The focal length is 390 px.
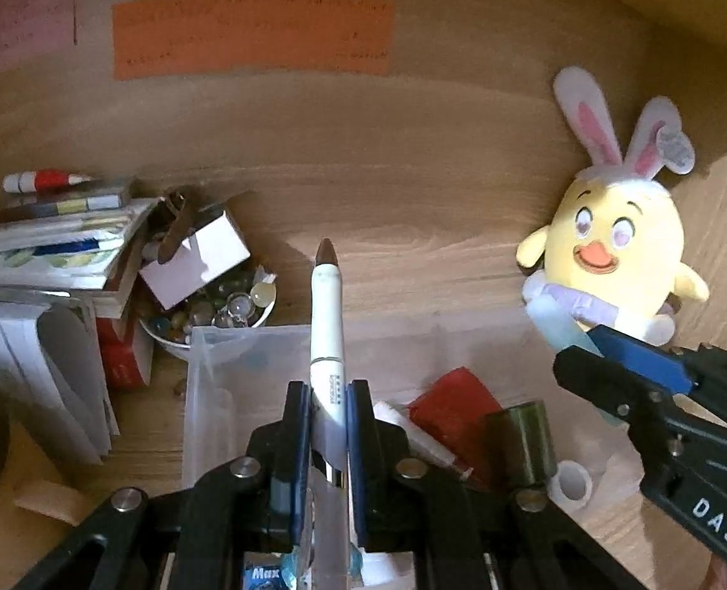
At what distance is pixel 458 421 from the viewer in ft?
0.826

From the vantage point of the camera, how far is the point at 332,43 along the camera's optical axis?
24.2 cm

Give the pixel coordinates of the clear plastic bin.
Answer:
(230, 342)

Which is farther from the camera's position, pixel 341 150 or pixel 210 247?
pixel 341 150

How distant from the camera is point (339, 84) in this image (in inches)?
10.41

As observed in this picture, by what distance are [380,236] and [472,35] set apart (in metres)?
0.205

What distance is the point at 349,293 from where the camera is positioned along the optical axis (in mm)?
389

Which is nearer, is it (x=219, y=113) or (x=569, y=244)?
(x=219, y=113)

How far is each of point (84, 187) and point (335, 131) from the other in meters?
0.201

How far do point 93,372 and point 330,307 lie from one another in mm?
177

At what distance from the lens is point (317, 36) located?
0.774 feet

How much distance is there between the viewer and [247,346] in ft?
0.760

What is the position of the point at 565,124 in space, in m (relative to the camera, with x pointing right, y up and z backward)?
(0.215, 0.176, -0.338)

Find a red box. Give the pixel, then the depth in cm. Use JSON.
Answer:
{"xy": [453, 402], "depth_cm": 26.1}

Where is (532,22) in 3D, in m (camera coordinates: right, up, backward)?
(0.159, 0.244, -0.262)

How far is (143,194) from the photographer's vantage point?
0.870 ft

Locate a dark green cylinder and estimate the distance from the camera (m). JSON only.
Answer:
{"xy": [523, 443], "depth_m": 0.216}

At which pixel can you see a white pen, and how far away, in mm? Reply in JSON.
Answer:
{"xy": [327, 342], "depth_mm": 127}

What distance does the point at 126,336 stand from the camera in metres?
0.230

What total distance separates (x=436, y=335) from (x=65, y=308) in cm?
23.8

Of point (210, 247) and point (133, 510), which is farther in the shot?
point (210, 247)
